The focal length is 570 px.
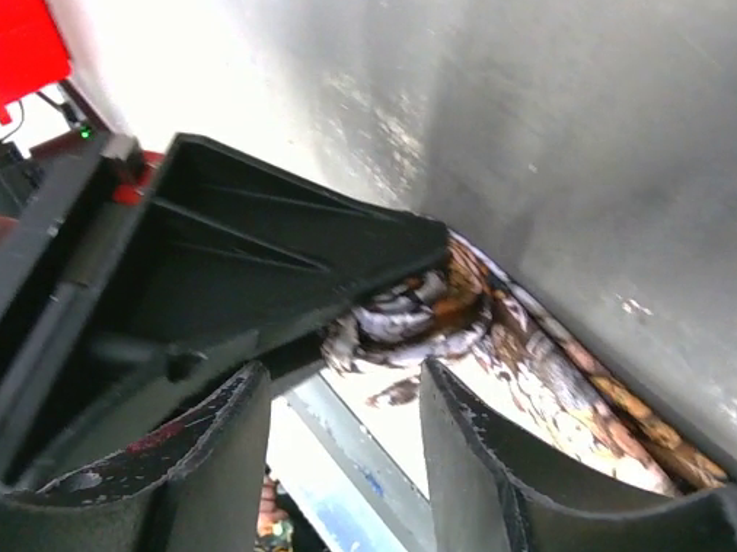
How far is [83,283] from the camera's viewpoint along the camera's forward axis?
0.131 m

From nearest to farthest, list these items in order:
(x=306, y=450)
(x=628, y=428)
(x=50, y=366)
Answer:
(x=50, y=366), (x=628, y=428), (x=306, y=450)

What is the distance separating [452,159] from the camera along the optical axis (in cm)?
15.0

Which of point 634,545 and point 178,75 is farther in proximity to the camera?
point 178,75

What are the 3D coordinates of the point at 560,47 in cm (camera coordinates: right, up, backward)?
(3.6, 4.3, -10.8)

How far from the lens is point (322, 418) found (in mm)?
413

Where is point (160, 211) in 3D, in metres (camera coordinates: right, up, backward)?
(-0.054, 0.016, -0.147)

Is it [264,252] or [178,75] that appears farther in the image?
[178,75]

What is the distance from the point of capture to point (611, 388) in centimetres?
13.9

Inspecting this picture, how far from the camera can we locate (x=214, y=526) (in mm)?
87

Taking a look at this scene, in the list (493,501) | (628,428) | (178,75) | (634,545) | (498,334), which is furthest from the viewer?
(178,75)

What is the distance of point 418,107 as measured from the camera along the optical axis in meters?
0.150

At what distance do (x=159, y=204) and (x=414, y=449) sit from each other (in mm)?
203

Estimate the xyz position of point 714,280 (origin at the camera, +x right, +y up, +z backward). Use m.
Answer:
(0.065, -0.001, -0.107)

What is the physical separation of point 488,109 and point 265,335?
75 millimetres

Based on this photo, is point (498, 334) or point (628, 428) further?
point (498, 334)

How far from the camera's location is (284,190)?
16.3 centimetres

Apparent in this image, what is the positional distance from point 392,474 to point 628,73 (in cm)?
30.2

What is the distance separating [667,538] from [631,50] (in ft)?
0.274

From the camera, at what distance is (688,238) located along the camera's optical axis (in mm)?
107

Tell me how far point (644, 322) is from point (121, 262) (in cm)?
12.0

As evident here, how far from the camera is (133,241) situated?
5.41 inches

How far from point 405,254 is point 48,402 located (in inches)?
3.58
